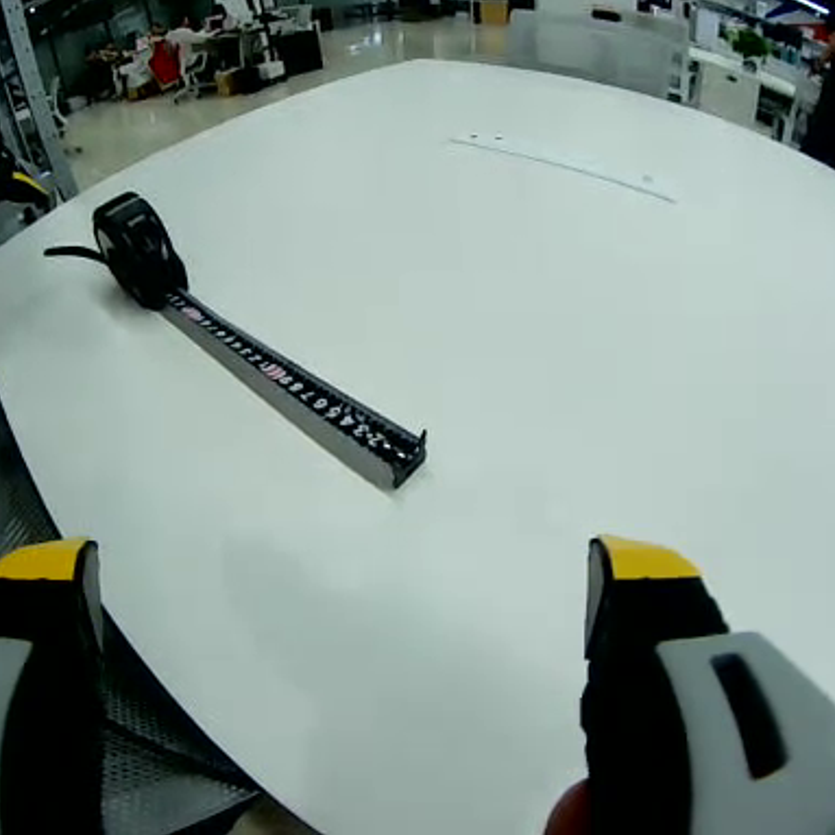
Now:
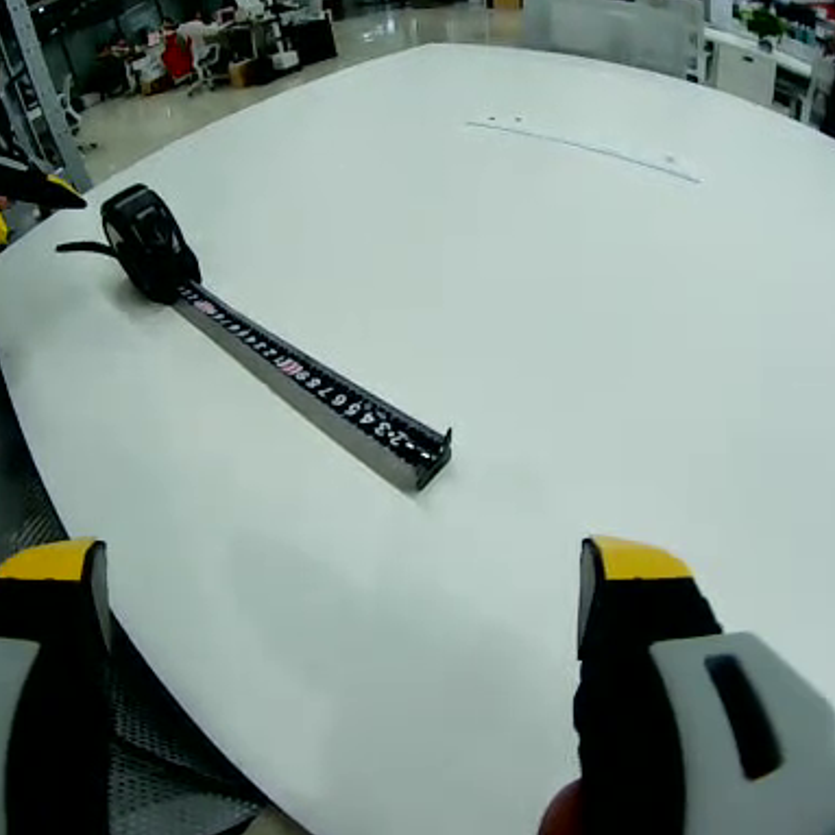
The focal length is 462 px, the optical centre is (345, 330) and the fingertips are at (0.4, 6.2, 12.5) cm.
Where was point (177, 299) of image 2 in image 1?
[165, 305]
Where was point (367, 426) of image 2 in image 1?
[347, 428]
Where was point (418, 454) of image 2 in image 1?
[394, 454]
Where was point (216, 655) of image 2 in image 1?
[206, 649]
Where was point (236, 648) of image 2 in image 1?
[224, 642]
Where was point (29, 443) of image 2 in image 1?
[18, 441]
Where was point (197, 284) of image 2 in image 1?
[184, 291]
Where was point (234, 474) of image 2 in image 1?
[219, 473]
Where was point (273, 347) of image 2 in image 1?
[258, 353]
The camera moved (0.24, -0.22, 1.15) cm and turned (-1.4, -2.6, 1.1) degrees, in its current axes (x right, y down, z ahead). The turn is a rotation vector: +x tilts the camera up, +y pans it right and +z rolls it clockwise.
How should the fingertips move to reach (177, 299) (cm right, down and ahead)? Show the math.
In image 1: (165, 305)
Lens distortion: too large to triangulate
Depth by eye ≈ 33.7 cm
Right of the camera ≈ -12.9 cm
Down from the camera ≈ -2.3 cm
From the fingertips = (right, down, depth) − fingertips = (-12.9, -2.3, 33.7) − (0.4, 6.2, 12.5) = (-13.3, -8.5, 21.2) cm
Between the fingers? no
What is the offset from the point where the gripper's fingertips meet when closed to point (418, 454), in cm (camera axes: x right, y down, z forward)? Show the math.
In image 1: (394, 454)
Lens distortion: small
With the camera's turn undone = (394, 454) rotated by (1.4, 2.6, -1.1) degrees = (417, 442)
Parallax in y = 442 − 454 = -12 px
Pixels from centre = 442 − 330 = 112 px
Depth = (focal length × move down − pixels from centre × move ahead) / parallax = (462 × (-0.22) − 112 × 1.15) / (-12) = (-101.64 − 128.8) / (-12) = -230.44 / (-12) = 19.2 cm
Right of the camera ≈ 3.1 cm
Down from the camera ≈ 5.3 cm
From the fingertips = (right, down, depth) − fingertips = (3.1, 5.3, 19.2) − (0.4, 6.2, 12.5) = (2.7, -0.9, 6.7) cm
Between the fingers? no
